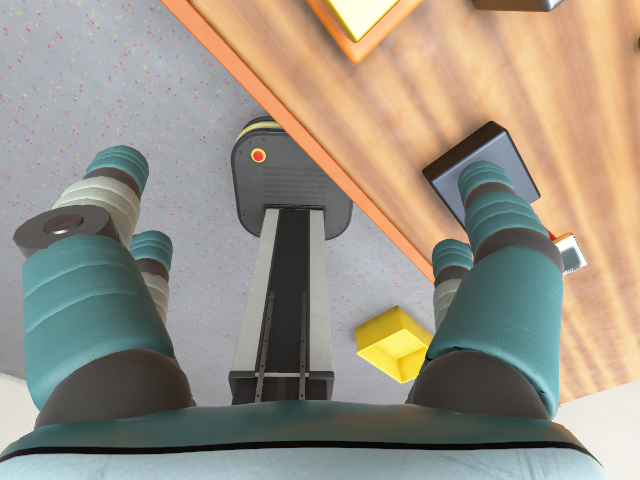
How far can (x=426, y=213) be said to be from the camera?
45.3 cm

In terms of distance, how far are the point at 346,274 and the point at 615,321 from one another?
1.169m

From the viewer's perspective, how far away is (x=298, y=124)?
366mm

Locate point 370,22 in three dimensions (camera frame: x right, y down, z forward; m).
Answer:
(0.041, -0.174, 0.246)

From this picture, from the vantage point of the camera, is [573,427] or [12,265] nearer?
[12,265]

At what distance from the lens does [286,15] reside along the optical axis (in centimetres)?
30.6

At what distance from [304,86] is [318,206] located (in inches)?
31.18

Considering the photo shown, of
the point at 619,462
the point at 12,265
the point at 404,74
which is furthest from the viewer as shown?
the point at 619,462

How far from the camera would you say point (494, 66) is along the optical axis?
0.338 m

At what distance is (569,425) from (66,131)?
369.4cm

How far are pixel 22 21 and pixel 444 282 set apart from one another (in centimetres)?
150.9

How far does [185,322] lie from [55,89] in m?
1.341

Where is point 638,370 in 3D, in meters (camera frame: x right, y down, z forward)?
(0.772, 0.316, 0.742)

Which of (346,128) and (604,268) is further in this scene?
(604,268)

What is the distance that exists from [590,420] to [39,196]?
3.795m

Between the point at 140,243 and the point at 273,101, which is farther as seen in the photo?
the point at 273,101

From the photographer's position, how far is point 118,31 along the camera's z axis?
100.6 cm

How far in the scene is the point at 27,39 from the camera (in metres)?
1.014

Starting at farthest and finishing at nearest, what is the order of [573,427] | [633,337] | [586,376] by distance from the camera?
[573,427]
[586,376]
[633,337]

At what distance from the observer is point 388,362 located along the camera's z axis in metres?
2.085

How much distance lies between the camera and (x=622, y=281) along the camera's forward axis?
0.551 m

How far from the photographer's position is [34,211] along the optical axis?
141.1cm

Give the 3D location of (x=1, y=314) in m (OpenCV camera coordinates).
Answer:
(-1.908, 0.446, 1.835)
